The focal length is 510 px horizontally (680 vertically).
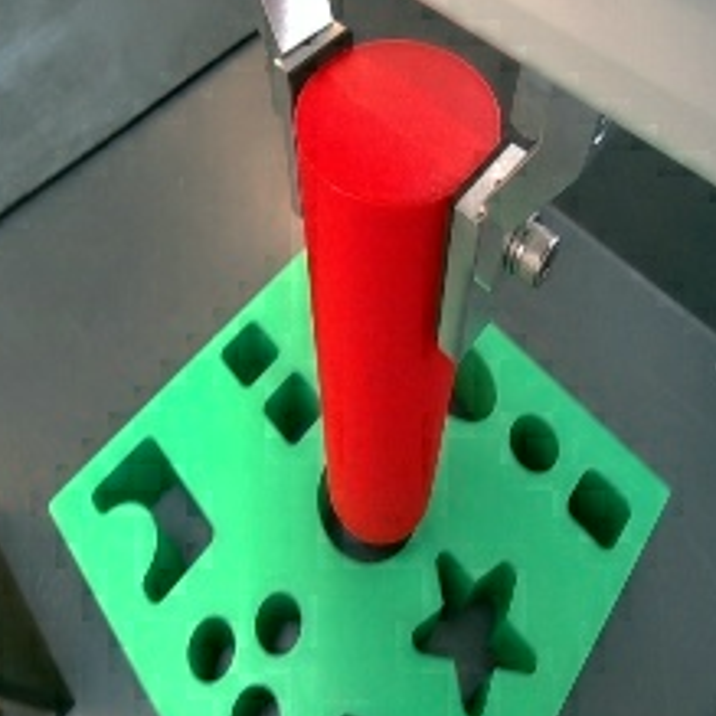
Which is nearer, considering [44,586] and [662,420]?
[44,586]

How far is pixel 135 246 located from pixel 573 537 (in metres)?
0.346

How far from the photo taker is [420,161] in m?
0.116

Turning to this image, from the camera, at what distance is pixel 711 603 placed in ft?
0.933

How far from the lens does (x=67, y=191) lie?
42.7 cm

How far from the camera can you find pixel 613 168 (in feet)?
1.176

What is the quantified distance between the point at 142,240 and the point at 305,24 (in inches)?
12.52

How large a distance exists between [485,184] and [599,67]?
0.131ft

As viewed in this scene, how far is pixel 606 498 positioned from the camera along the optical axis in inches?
10.62

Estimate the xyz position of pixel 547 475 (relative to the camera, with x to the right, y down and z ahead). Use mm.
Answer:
(99, 46, 265)

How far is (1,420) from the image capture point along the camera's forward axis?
1.115ft

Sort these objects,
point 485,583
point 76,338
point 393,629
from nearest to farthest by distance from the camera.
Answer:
point 393,629, point 485,583, point 76,338

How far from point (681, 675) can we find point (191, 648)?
0.835 ft

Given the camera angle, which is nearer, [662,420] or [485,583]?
[485,583]

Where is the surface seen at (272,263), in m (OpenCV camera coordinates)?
(-0.065, -0.054, 0.391)

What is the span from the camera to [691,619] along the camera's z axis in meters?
0.281

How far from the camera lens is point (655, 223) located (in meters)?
0.355

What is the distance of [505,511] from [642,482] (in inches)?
2.92

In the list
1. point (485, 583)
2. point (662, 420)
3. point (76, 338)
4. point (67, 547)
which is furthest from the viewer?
point (76, 338)

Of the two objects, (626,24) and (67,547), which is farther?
(67,547)

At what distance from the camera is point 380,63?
0.429ft

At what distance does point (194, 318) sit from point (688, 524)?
0.339 metres

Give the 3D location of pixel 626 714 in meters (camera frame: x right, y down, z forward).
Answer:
(0.139, 0.139, 0.262)
